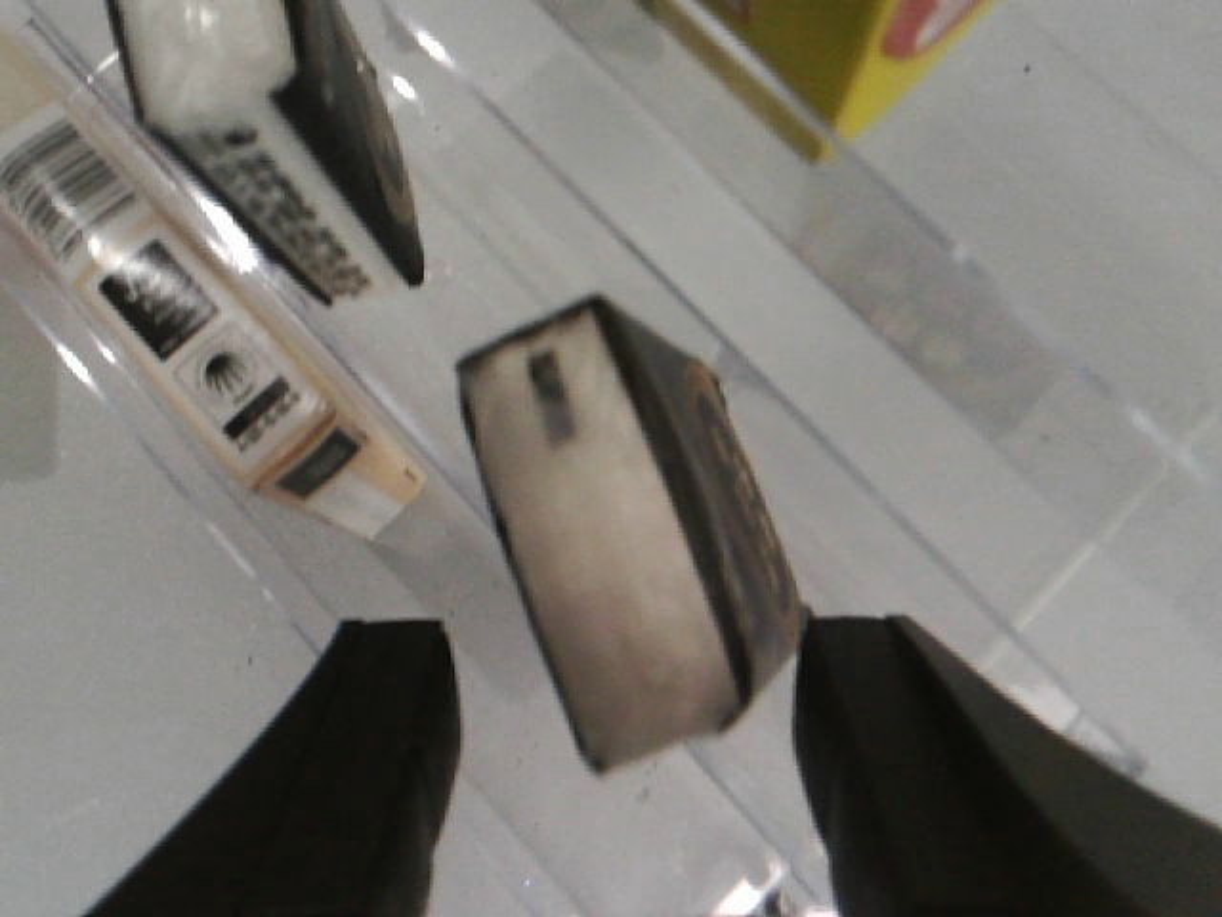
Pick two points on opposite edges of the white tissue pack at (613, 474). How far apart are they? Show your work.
Physical span ≈ 5.6 cm
Opposite edges: (552, 315), (713, 734)
Apparent span = √((713 - 552)² + (734 - 315)²) = 449 px
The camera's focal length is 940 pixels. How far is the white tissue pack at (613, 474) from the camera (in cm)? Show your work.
Distance = focal length · physical span / apparent span = 940 · 5.6 / 449 = 11.7 cm
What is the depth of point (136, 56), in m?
0.133
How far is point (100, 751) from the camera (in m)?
0.256
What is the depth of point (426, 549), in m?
0.267
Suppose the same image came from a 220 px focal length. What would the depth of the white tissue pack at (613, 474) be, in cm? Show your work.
Distance = focal length · physical span / apparent span = 220 · 5.6 / 449 = 2.7 cm
